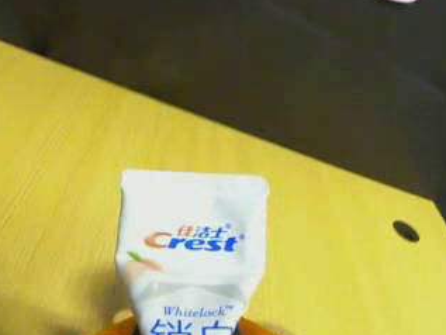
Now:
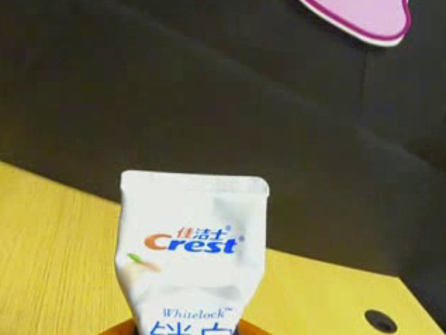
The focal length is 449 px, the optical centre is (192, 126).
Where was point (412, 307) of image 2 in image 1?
[440, 229]
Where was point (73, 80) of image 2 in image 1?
[172, 26]
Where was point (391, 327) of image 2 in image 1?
[415, 237]
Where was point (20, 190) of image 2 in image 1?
[131, 106]
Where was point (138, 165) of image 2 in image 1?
[219, 88]
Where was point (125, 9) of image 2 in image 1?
out of view
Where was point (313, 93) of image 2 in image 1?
[350, 37]
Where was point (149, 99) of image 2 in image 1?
[228, 39]
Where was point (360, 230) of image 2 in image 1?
[393, 150]
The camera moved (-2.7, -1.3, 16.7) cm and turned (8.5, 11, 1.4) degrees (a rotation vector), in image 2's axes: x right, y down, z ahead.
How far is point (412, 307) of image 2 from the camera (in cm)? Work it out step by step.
In image 1: (440, 229)
Lens distortion: too large to triangulate
Depth by eye ≈ 56.4 cm
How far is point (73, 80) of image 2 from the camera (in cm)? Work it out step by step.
In image 1: (172, 26)
Lens distortion: too large to triangulate
Depth by eye ≈ 42.8 cm
